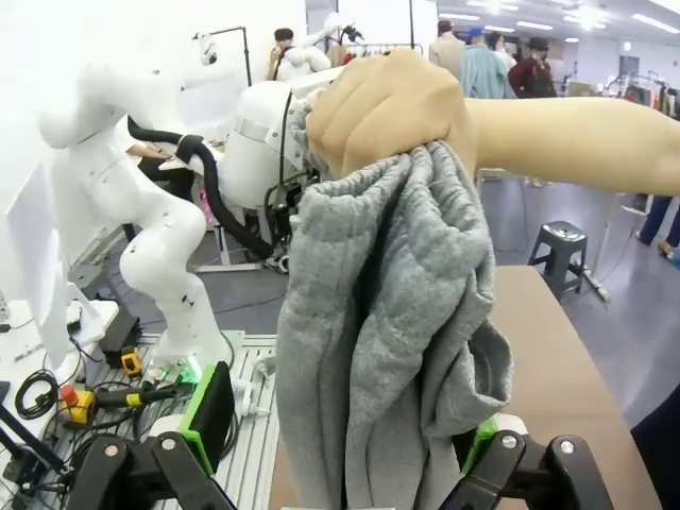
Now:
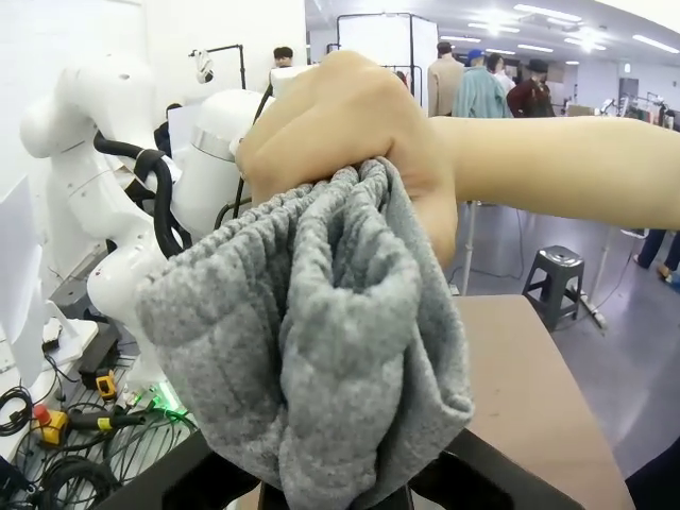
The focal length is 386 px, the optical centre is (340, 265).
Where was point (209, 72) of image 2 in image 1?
[213, 54]
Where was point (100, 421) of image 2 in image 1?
[129, 397]
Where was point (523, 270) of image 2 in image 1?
[527, 245]
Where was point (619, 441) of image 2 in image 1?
[624, 411]
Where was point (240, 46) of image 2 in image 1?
[243, 28]
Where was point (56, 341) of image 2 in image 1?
[78, 323]
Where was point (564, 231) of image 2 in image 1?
[567, 207]
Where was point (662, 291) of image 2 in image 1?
[663, 267]
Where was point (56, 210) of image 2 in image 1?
[62, 197]
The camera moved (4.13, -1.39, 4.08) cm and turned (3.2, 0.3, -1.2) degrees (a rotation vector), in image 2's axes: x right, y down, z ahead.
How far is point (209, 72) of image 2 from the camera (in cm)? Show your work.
Match in image 1: (213, 54)
Lens distortion: too large to triangulate
Depth ≈ 214.3 cm
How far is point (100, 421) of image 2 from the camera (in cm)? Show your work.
Match in image 1: (129, 397)
Lens distortion: too large to triangulate
Depth ≈ 65.8 cm
